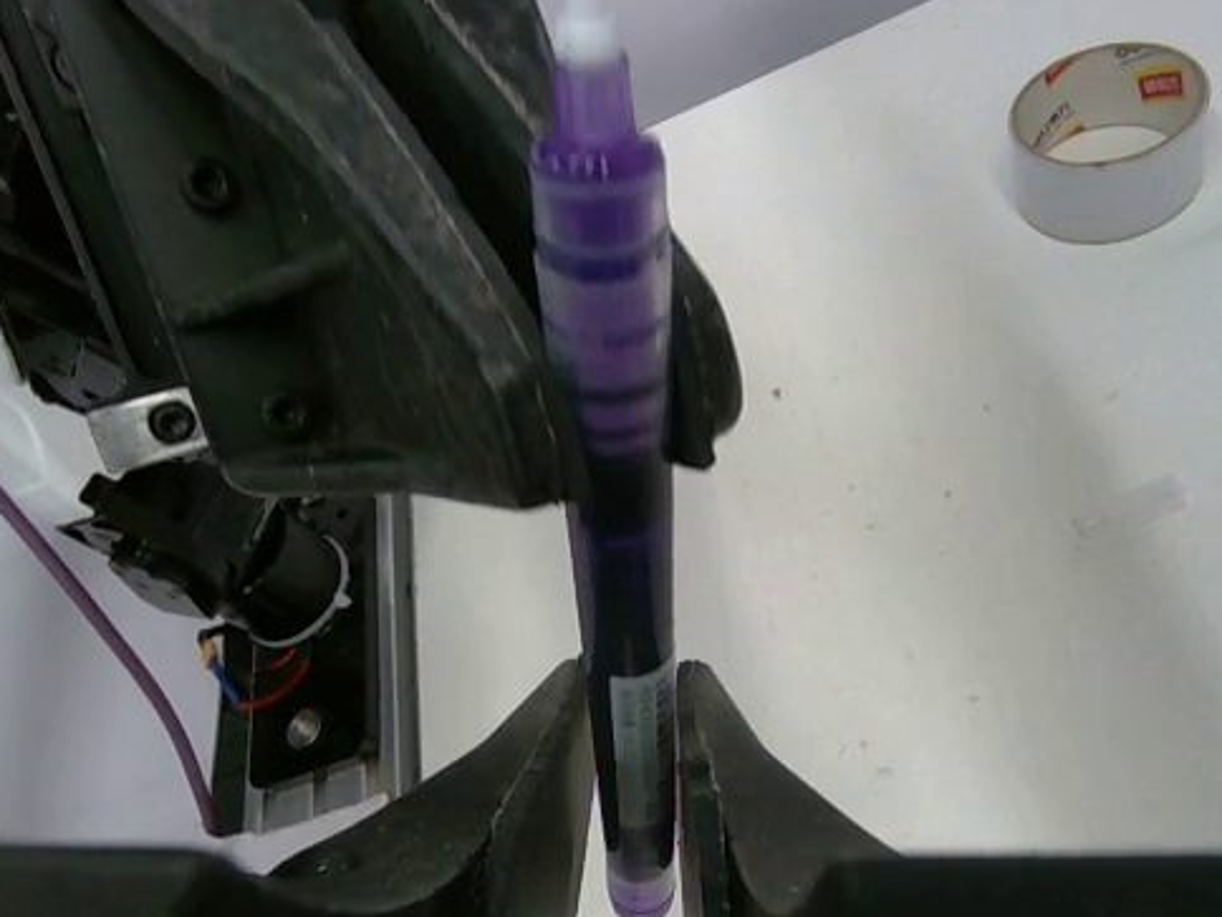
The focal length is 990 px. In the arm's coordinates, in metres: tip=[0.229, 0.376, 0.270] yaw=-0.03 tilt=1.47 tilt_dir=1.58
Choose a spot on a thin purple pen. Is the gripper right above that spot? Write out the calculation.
Thin purple pen: pixel (594, 167)
Going straight down, the gripper lands at: (635, 682)
Gap right in the picture ≈ 0.032 m (measured in the arm's xy plane; from this camera angle, the point appears left of the landing spot)
Gap up in the picture ≈ -0.011 m (measured in the arm's xy plane; from this camera angle, the point appears above the landing spot)
Picture right, in the arm's axes = (cos(yaw), sin(yaw)) = (cos(-0.03), sin(-0.03)) = (1.000, -0.030)
Picture up, in the arm's axes = (-sin(yaw), cos(yaw)) = (0.030, 1.000)
Move = gap right * picture right + gap up * picture up = 0.032 * (1.000, -0.030) + (-0.011) * (0.030, 1.000) = (0.032, -0.012) m
Goal = tip + move = (0.229, 0.376) + (0.032, -0.012) = (0.261, 0.364) m
Distance to move = sqrt(0.032^2 + (-0.012)^2) = 0.034 m
Lined up (within 0.02 m)? 0.034 >= 0.02, so no
